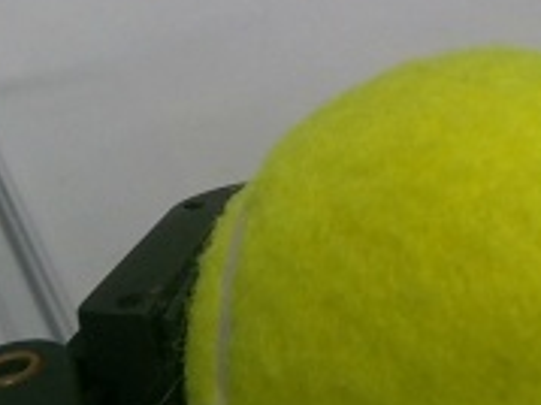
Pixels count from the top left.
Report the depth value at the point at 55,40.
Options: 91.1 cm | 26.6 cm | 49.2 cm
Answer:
26.6 cm
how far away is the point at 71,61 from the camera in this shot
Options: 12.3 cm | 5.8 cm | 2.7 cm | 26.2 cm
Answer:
26.2 cm
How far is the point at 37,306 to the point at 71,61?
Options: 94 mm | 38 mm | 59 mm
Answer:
94 mm
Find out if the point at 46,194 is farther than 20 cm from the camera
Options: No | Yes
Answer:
Yes
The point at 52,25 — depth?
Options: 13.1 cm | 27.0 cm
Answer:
27.0 cm
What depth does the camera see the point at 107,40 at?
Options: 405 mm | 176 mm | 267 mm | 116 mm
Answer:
267 mm
